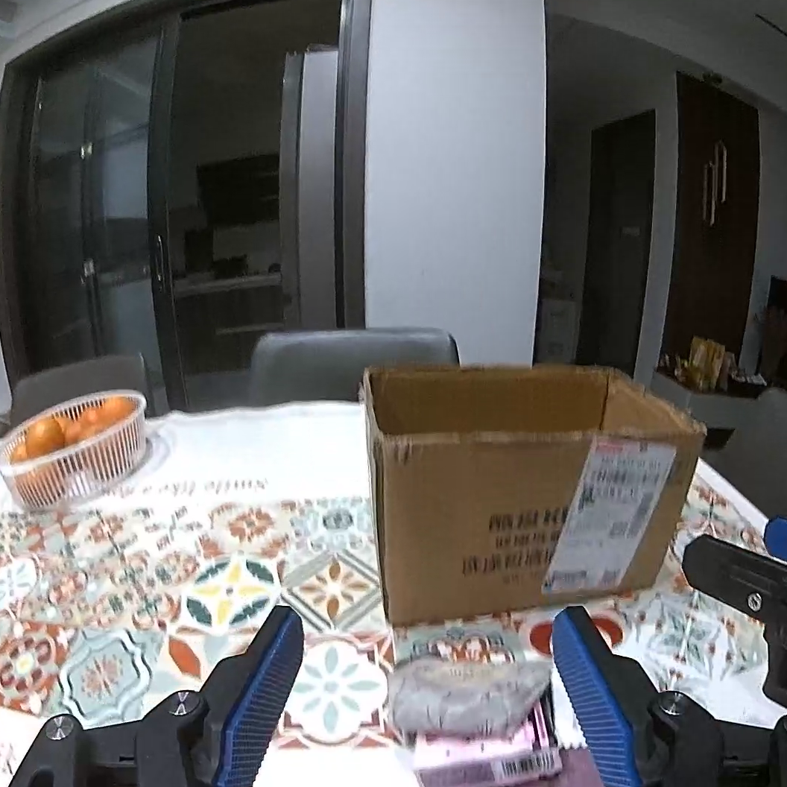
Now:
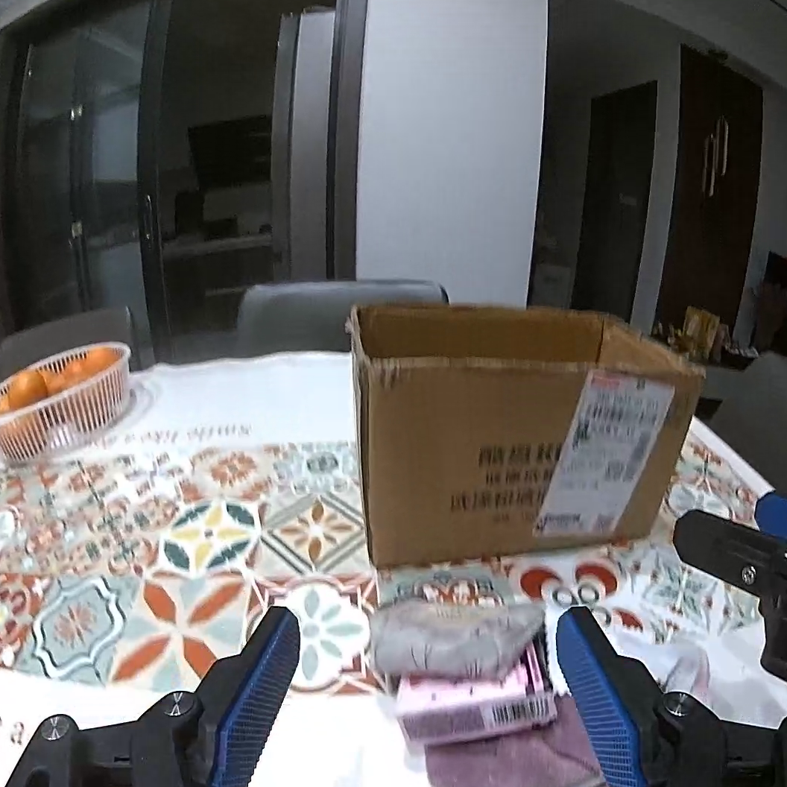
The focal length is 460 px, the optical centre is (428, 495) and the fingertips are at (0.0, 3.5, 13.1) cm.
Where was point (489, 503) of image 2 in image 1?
[499, 565]
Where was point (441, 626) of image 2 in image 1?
[455, 686]
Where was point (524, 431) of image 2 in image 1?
[532, 498]
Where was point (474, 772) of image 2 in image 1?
out of view
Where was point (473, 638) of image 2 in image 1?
[484, 700]
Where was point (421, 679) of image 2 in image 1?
[436, 736]
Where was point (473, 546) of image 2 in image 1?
[484, 604]
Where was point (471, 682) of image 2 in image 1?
[483, 739]
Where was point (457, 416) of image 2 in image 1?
[468, 487]
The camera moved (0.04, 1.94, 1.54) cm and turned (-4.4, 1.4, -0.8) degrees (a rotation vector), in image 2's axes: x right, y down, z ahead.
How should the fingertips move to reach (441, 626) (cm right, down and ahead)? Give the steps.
In image 1: (455, 686)
Lens distortion: too large to triangulate
Depth ≈ 21.1 cm
Right of the camera ≈ 0.6 cm
Down from the camera ≈ 6.2 cm
Offset = (right, down, depth) − fingertips = (0.6, 6.2, 21.1) − (0.0, 3.5, 13.1) = (0.6, 2.7, 8.0) cm
If I closed now, would that point be between the fingertips? no
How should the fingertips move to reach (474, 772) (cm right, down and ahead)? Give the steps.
In image 1: out of view, so can't triangulate
Depth ≈ 18.4 cm
Right of the camera ≈ 2.1 cm
Down from the camera ≈ 12.8 cm
Offset = (right, down, depth) − fingertips = (2.1, 12.8, 18.4) − (0.0, 3.5, 13.1) = (2.1, 9.3, 5.3) cm
If I closed now, would that point be between the fingertips? no
